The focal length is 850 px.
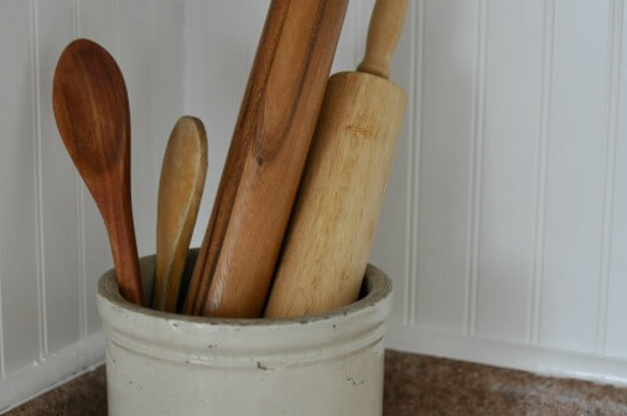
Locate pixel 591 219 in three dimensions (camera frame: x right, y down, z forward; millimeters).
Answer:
(180, 8, 556)

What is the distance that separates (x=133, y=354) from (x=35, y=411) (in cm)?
11

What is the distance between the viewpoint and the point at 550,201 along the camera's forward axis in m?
0.56

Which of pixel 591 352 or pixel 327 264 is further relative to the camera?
pixel 591 352

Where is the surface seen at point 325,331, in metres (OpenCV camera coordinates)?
(0.01, 0.06, 0.43)

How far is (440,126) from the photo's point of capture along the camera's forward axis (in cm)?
58

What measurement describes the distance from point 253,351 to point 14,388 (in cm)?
18

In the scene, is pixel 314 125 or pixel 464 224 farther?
pixel 464 224

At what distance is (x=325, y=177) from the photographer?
1.54 ft

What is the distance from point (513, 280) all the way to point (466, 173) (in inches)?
3.1

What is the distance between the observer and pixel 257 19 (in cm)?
62

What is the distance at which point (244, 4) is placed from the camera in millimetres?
626

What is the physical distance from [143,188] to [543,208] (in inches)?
11.2

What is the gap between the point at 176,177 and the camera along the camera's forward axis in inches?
19.1

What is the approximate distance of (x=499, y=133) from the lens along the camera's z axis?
57 cm

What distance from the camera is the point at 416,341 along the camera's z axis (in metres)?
0.61

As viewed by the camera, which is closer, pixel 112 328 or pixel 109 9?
pixel 112 328

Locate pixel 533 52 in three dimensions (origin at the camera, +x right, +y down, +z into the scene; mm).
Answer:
(143, -101, 555)

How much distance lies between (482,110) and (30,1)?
297 millimetres

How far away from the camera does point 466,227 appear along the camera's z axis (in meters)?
0.59

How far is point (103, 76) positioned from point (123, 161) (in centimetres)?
5
